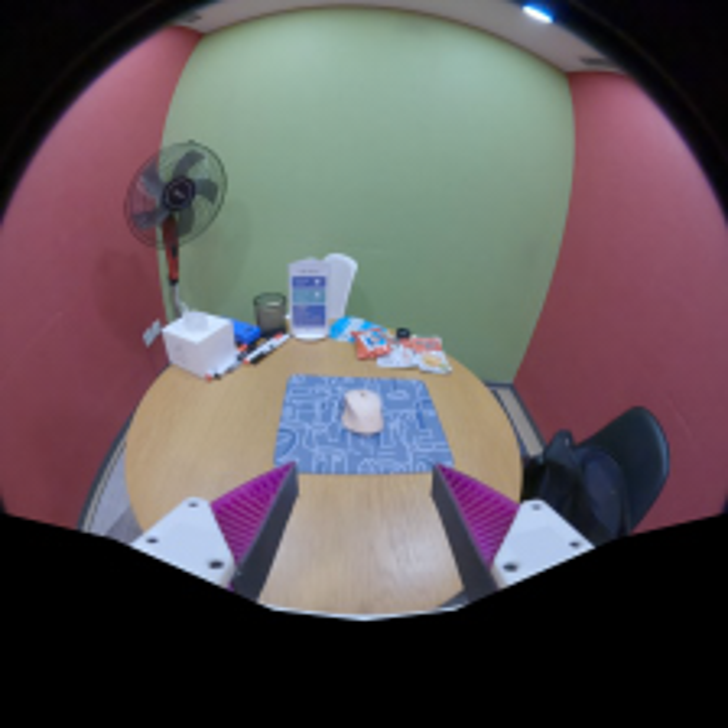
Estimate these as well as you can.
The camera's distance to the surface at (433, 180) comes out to 46.3 inches.
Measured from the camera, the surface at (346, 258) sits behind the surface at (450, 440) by 25.6 inches.
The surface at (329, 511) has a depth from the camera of 14.3 inches.
